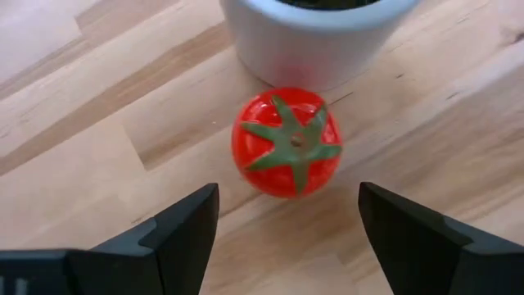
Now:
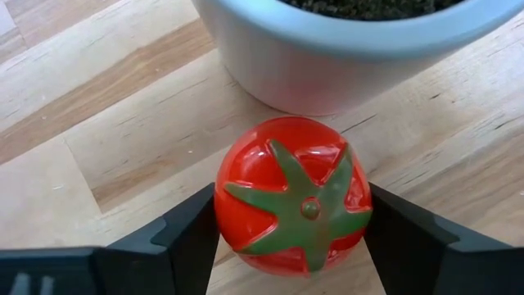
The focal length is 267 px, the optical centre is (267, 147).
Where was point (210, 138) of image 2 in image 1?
[229, 112]
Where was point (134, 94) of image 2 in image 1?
[171, 81]
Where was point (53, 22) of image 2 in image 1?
[110, 30]
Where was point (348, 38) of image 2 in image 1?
[319, 20]
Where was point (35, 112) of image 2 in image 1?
[96, 97]
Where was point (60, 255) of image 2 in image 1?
on the gripper
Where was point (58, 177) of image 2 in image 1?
[113, 145]
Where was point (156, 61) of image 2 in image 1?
[187, 56]
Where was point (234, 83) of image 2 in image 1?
[246, 71]
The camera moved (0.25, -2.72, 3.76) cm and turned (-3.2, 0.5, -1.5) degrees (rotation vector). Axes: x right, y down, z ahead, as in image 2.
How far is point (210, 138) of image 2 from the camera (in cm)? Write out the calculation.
Match in image 1: (229, 112)
Lens distortion: small
Corrected for the turn = (229, 112) rotated by (3.2, -0.5, 1.5) degrees = (227, 96)
Disparity in y = 96 - 138 = -42 px
Pixels from centre = 96 - 147 = -51 px
Depth = (focal length * move down - pixels from centre * move ahead) / disparity = (267 * (-2.72) - (-51) * 3.76) / (-42) = (-726.24 - (-191.76)) / (-42) = -534.48 / (-42) = 12.7 cm
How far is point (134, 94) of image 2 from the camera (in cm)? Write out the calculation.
Match in image 1: (171, 81)
Lens distortion: small
Corrected for the turn = (171, 81) rotated by (3.2, -0.5, 1.5) degrees = (169, 62)
Disparity in x = 169 - 134 = 35 px
Pixels from centre = 169 - 267 = -98 px
Depth = (focal length * move right - pixels from centre * move ahead) / disparity = (267 * 0.25 - (-98) * 3.76) / 35 = (66.75 - (-368.48)) / 35 = 435.23 / 35 = 12.4 cm
